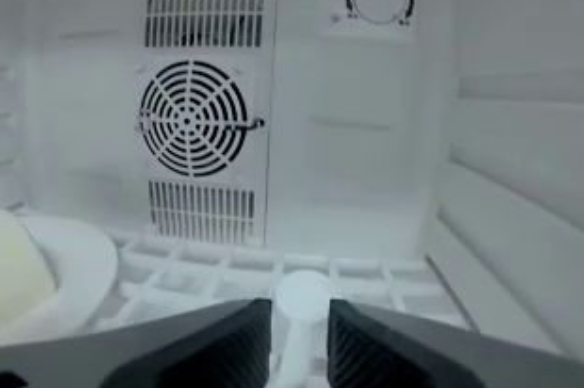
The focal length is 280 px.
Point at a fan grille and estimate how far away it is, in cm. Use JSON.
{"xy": [193, 108], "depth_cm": 18.7}
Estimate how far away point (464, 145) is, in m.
0.157
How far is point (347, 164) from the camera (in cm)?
19.6
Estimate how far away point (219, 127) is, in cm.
19.0
